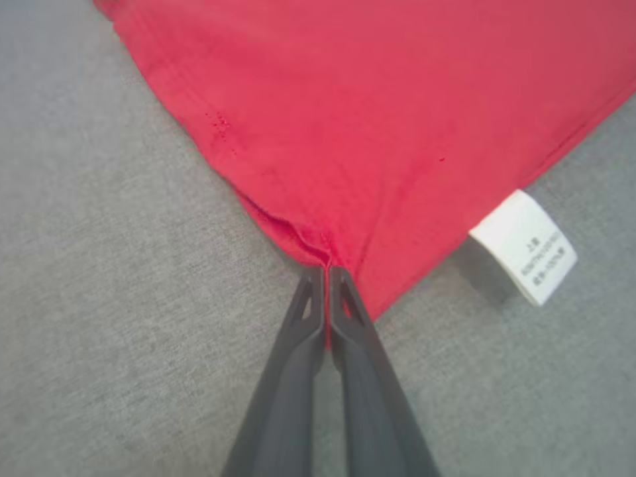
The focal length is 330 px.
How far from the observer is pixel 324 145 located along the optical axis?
0.14 meters

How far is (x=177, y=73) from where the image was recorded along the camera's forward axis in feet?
0.51

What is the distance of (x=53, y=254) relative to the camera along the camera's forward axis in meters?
0.13

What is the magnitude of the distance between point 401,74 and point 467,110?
3.4 cm

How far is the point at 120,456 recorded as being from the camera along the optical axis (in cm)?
10.7

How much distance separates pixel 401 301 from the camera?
0.398 ft

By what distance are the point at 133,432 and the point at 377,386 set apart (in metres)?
0.09

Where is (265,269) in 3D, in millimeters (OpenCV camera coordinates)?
(-20, 12, 127)

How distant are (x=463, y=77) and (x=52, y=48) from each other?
234 mm

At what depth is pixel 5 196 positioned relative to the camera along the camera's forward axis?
5.79 inches

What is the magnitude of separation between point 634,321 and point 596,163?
0.07 metres

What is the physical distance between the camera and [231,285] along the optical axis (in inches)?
4.93

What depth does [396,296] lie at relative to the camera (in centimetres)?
11.6

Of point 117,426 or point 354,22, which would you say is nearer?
point 117,426

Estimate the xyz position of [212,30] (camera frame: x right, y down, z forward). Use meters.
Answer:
(-0.051, -0.100, 0.156)

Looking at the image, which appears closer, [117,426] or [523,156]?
[117,426]

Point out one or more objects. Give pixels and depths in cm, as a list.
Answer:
- white care label (524, 246): 9.8 cm

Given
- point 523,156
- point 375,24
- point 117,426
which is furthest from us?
point 375,24
